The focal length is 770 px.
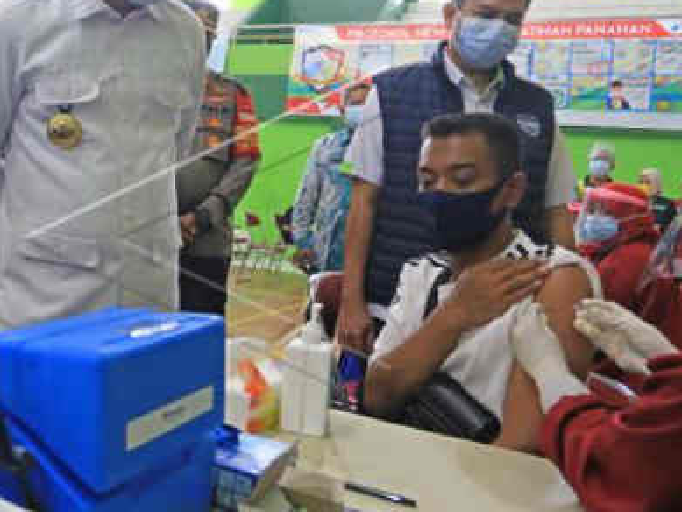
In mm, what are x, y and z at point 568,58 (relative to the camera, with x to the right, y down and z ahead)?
(2341, -2085, 8621)

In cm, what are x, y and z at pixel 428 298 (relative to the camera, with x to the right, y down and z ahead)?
(18, 9, 172)

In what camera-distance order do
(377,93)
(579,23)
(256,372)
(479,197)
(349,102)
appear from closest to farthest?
(256,372)
(479,197)
(377,93)
(349,102)
(579,23)

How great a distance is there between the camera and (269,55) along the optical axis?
9975 mm

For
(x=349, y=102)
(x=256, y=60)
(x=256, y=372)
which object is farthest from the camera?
(x=256, y=60)

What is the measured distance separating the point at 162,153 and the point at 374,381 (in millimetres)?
638

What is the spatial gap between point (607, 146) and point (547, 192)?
6043 mm

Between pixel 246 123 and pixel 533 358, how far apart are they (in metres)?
1.64

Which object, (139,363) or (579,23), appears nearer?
(139,363)

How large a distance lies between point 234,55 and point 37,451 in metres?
9.66

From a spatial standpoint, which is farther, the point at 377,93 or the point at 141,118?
the point at 377,93

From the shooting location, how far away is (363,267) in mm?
2128

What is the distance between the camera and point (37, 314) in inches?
56.7

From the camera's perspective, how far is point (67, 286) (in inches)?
57.1

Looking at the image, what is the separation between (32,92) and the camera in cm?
146

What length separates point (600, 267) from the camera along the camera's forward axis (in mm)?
2666

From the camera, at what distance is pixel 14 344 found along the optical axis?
80 cm

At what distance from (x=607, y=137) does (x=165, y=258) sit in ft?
26.6

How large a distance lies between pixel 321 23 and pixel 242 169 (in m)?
8.69

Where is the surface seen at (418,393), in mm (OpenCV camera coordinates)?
(146, 275, 1606)

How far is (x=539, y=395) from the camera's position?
144 cm

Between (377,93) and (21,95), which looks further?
(377,93)

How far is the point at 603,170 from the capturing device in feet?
23.5
